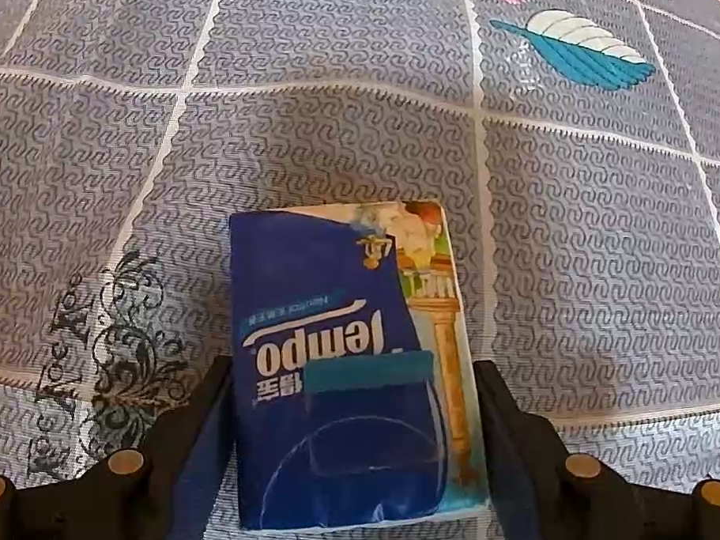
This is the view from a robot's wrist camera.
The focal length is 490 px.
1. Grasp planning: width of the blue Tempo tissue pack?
The true width of the blue Tempo tissue pack is 2.0 inches.
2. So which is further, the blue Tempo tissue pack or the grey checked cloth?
When the blue Tempo tissue pack and the grey checked cloth are compared by camera distance, the farther is the grey checked cloth.
